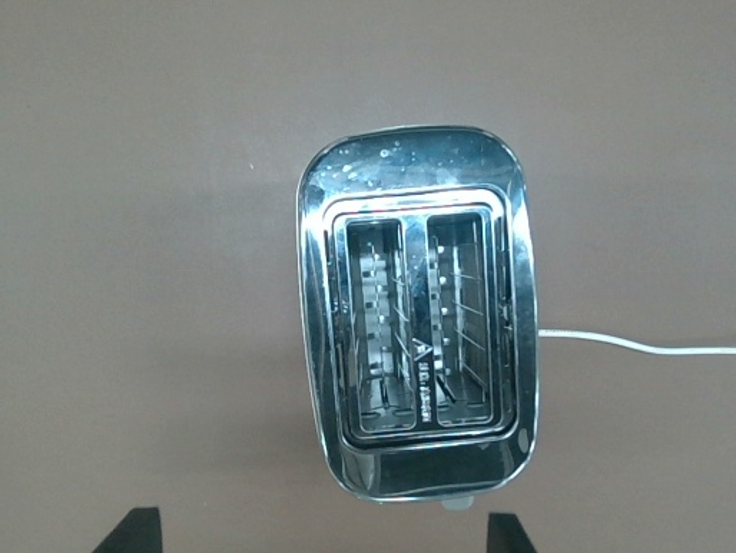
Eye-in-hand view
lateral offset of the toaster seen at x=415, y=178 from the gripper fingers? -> Right 1.7 inches
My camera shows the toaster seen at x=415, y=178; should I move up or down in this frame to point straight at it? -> Up
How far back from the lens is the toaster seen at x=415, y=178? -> 13.8 inches
